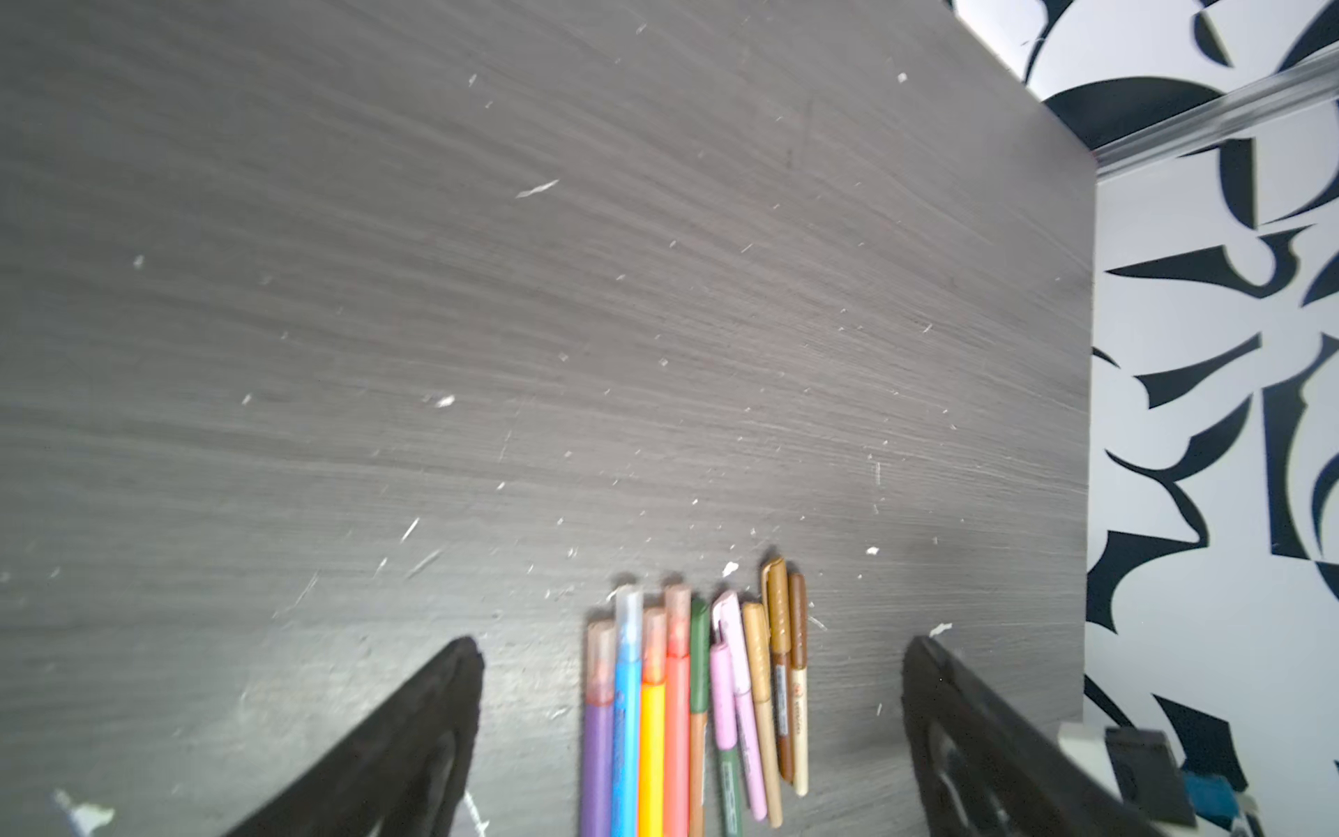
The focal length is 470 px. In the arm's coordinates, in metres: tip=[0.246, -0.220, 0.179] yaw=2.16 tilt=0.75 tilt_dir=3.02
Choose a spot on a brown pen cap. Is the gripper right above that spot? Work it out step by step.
Brown pen cap: at (774, 570)
Where the gripper would land: (510, 533)
Gap right in the image ≈ 0.164 m
Gap up in the image ≈ -0.037 m
Image right, in the arm's axes = (cos(yaw), sin(yaw)) = (cos(2.16), sin(2.16)) = (-0.556, 0.831)
Image up, in the arm's axes = (-sin(yaw), cos(yaw)) = (-0.831, -0.556)
Move = gap right * image right + gap up * image up = 0.164 * (-0.556, 0.831) + (-0.037) * (-0.831, -0.556) = (-0.060, 0.157) m
Goal = tip + move = (0.246, -0.220) + (-0.060, 0.157) = (0.186, -0.063) m
Distance to move = sqrt((-0.060)^2 + 0.157^2) = 0.168 m
Lined up (within 0.02 m)? 0.168 >= 0.02, so no
